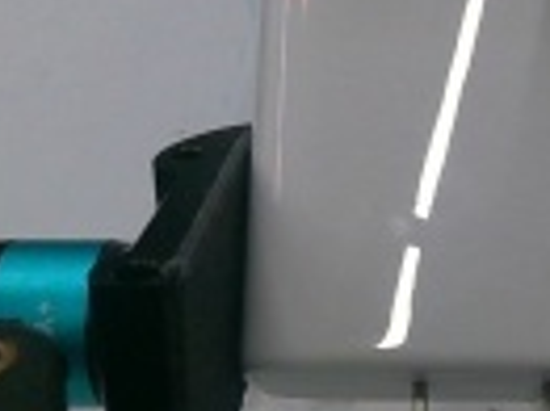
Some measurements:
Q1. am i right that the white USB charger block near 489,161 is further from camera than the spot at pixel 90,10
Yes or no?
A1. no

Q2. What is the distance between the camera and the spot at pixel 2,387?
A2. ~7.0 centimetres

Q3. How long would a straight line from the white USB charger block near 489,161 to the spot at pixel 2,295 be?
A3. ~4.9 centimetres

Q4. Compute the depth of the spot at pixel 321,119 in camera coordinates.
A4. ~9.7 centimetres

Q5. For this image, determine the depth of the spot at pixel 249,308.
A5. ~9.3 centimetres

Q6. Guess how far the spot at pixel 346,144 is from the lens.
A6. ~9.6 centimetres

